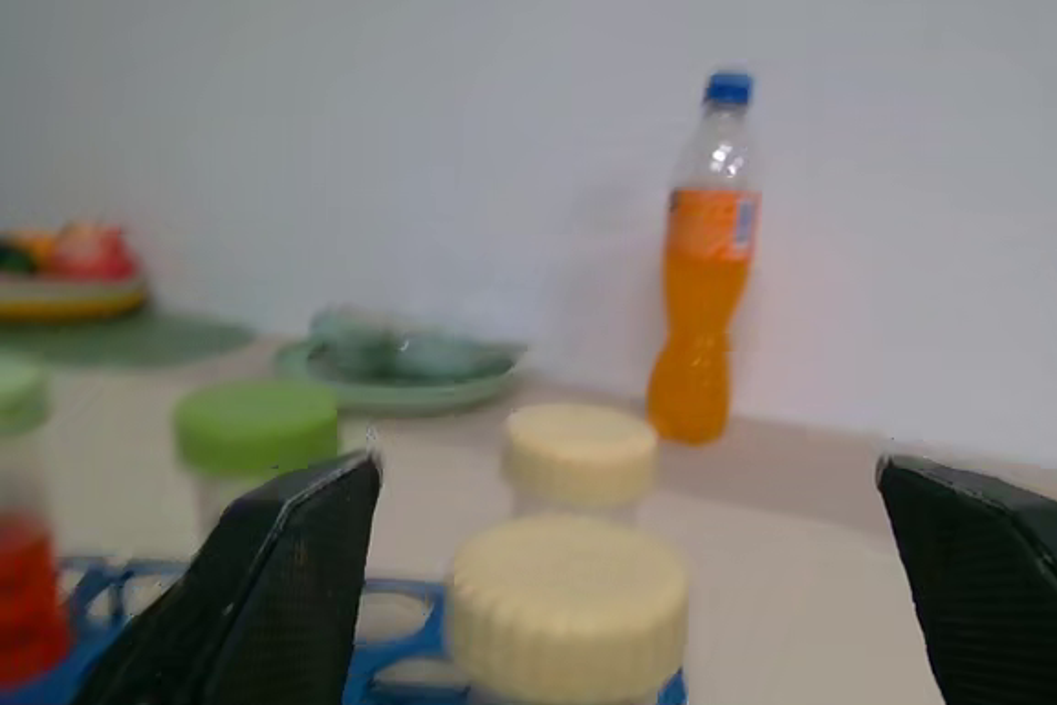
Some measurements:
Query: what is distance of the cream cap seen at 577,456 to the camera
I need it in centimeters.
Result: The cream cap seen at 577,456 sits about 14.6 centimeters away.
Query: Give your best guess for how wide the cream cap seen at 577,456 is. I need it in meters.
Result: Probably around 0.032 meters.
